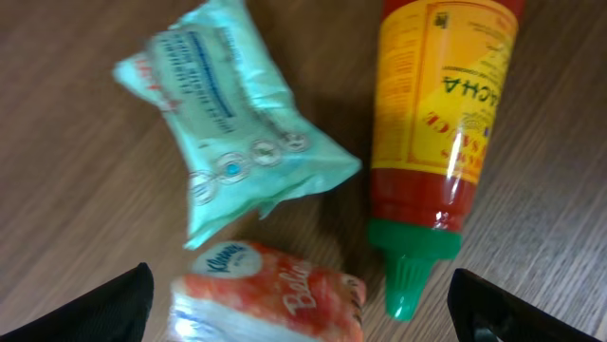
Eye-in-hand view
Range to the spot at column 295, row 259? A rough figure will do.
141 mm or so.

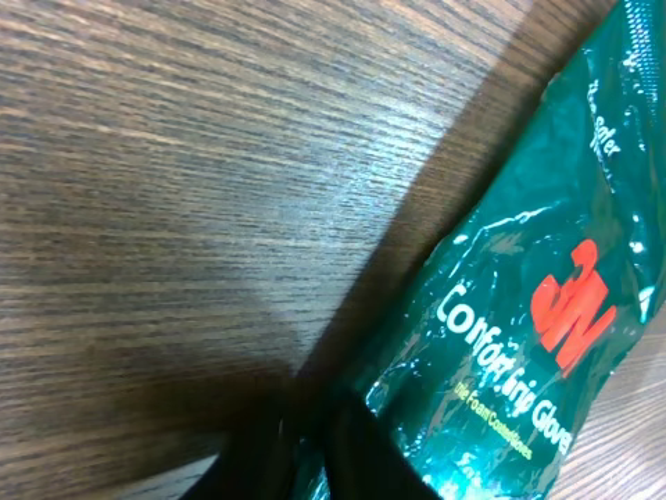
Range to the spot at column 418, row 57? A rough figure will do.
95 mm or so.

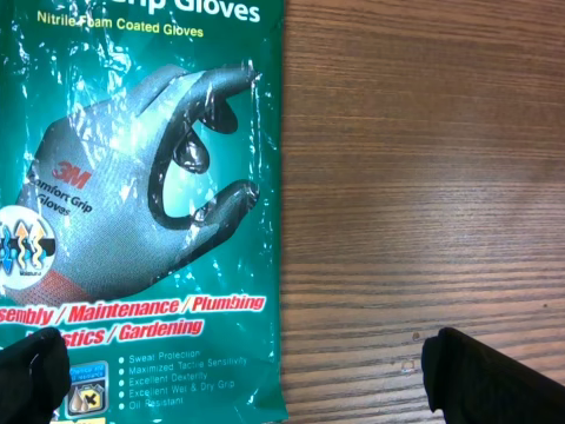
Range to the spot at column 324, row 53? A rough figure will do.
196 mm or so.

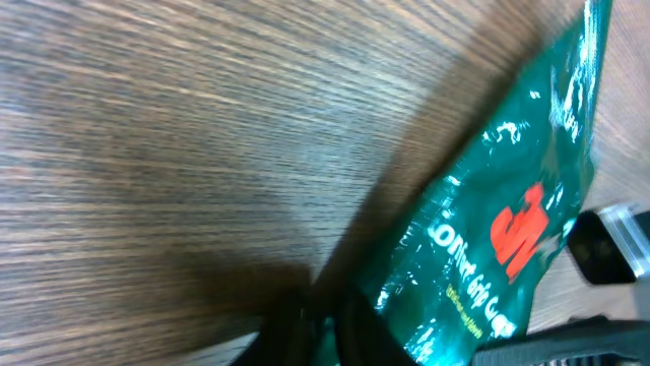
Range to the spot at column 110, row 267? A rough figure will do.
66 mm or so.

